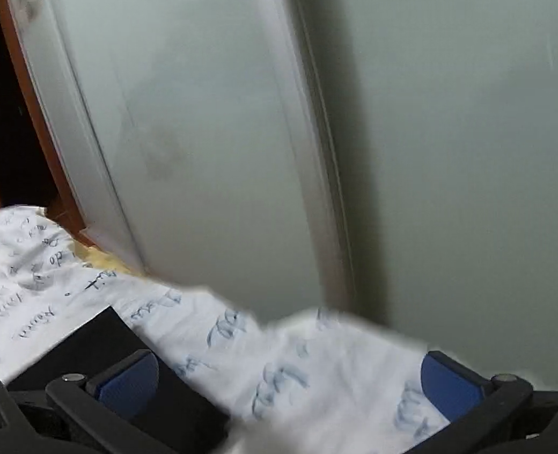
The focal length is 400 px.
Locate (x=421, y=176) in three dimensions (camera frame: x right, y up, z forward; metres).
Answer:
(0.151, 0.055, 0.401)

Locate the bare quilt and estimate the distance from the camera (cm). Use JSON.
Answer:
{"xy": [302, 389], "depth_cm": 17.4}

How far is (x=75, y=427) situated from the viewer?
66 mm

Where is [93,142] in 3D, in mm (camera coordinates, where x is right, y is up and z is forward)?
(-508, 239, 990)

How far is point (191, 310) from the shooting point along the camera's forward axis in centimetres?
24.3

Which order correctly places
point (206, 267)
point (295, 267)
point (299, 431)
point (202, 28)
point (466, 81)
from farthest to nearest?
1. point (206, 267)
2. point (295, 267)
3. point (202, 28)
4. point (466, 81)
5. point (299, 431)

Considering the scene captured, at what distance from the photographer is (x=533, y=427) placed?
0.225 feet

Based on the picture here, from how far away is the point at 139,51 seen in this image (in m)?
0.605

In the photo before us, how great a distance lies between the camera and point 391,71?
0.363 metres

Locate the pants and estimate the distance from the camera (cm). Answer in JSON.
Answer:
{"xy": [98, 351], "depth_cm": 19.8}

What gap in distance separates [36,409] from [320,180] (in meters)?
0.404

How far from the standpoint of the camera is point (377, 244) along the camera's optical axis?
1.610ft

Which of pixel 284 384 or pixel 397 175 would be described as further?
pixel 397 175

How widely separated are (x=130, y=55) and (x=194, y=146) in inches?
8.78

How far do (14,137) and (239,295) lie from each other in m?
3.062

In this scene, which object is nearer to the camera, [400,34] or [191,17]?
[400,34]

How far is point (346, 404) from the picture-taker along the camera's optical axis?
159mm

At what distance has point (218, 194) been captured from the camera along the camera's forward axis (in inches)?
25.56

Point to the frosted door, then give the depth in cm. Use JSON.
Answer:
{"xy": [516, 131], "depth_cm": 30.3}

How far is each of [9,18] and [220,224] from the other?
152.2cm
